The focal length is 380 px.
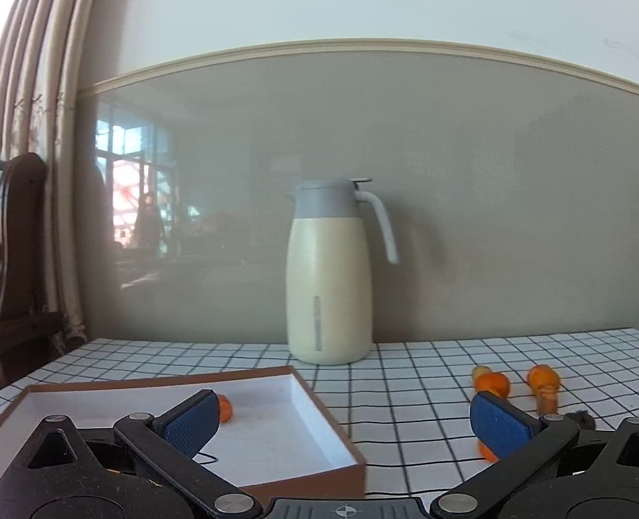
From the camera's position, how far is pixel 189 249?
0.700 metres

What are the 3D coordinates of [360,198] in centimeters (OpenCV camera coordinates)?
(5.9, -9.0, 55.4)

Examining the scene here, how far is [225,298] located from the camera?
69.8cm

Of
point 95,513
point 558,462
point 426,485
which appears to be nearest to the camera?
point 95,513

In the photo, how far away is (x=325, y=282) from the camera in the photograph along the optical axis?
21.04 inches

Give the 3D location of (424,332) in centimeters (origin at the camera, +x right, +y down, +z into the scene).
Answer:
(19.1, 13.2, 66.8)

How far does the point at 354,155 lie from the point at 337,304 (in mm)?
282

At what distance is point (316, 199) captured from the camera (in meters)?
0.542

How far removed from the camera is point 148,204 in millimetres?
702

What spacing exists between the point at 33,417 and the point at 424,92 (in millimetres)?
777

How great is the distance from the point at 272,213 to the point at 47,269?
0.500 m

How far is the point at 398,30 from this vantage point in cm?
65.1

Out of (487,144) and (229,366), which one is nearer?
(229,366)

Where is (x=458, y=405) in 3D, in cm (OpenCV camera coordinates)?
(15.8, 16.5, 39.4)

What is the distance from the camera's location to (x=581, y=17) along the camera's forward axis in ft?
1.983

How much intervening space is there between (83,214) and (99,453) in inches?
31.45

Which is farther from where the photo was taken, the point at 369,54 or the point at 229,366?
the point at 369,54

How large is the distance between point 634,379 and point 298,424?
0.459 metres

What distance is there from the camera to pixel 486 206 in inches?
25.47

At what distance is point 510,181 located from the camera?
0.640 metres

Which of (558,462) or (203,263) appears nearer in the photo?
(558,462)

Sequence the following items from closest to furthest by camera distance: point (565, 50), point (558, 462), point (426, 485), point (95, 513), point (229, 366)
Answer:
1. point (95, 513)
2. point (558, 462)
3. point (426, 485)
4. point (229, 366)
5. point (565, 50)

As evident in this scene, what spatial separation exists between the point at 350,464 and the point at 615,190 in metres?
0.764
